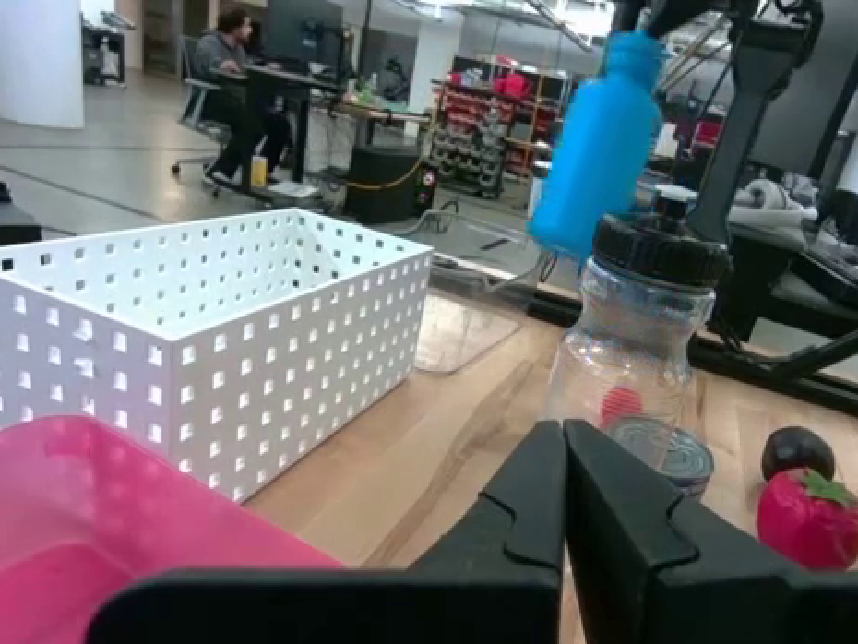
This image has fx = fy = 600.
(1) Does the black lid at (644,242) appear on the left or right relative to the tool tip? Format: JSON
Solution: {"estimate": "right"}
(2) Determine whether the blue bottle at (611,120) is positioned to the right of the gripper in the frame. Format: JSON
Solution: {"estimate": true}
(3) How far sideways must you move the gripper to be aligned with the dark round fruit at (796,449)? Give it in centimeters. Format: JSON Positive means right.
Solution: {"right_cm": 22.0}
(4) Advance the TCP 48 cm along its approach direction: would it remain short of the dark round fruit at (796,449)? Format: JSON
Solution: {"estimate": false}
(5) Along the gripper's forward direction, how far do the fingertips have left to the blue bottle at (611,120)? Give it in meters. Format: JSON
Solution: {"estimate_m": 0.232}
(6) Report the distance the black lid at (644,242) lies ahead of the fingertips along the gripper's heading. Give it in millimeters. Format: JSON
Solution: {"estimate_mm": 180}
